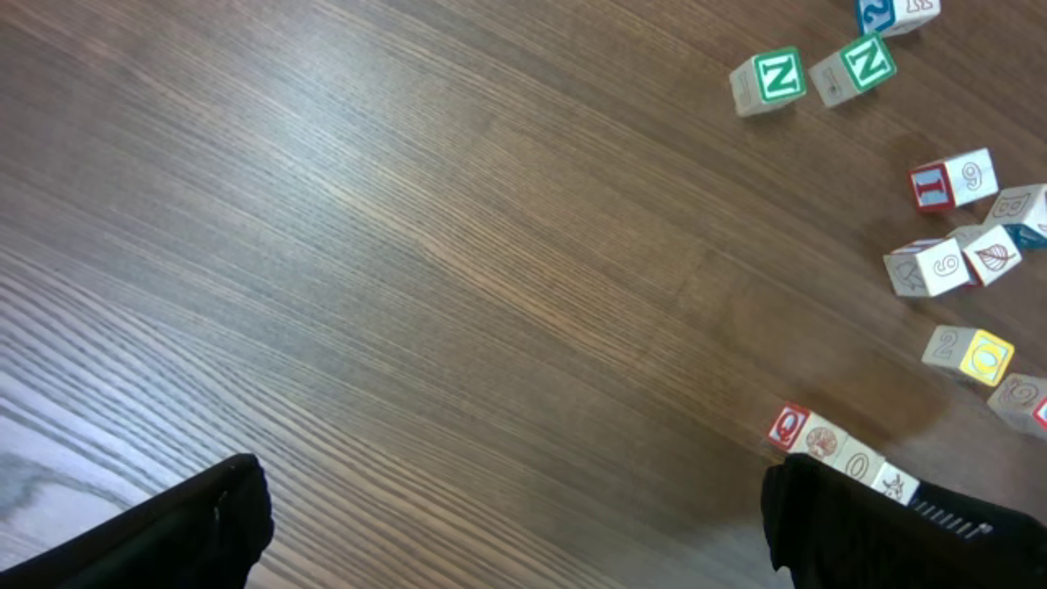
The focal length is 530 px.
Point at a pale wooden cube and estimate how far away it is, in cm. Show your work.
Position in the image: (925, 264)
Endpoints: (917, 240), (936, 295)
Size in pixels = sqrt((936 - 917)**2 + (295 - 240)**2) = 58 px
Real size ~ 3.6 cm
Depth = focal length * real size / size in pixels = 530 * 3.6 / 58 = 32.9 cm
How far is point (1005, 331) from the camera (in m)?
0.372
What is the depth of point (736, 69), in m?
0.338
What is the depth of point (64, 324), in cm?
32.0
